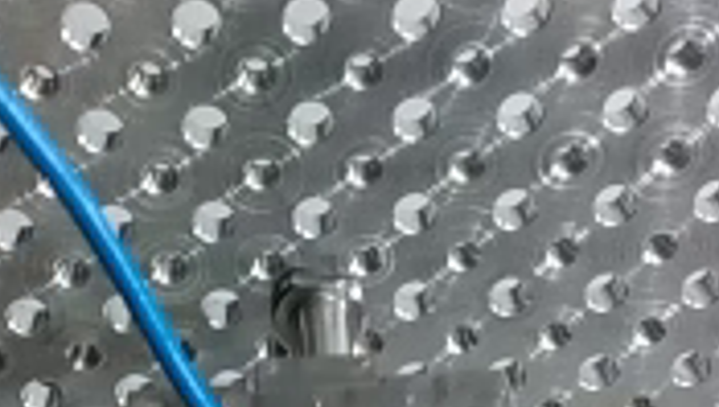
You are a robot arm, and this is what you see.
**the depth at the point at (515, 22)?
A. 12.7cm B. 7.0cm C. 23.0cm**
C

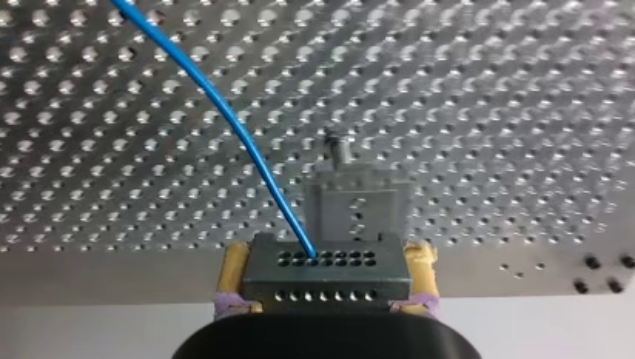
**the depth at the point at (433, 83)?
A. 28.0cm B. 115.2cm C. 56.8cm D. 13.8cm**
A

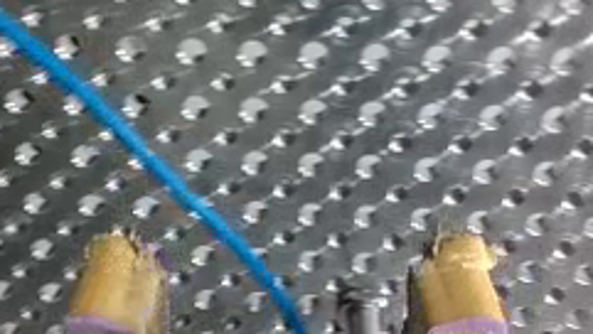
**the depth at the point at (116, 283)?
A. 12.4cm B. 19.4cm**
A

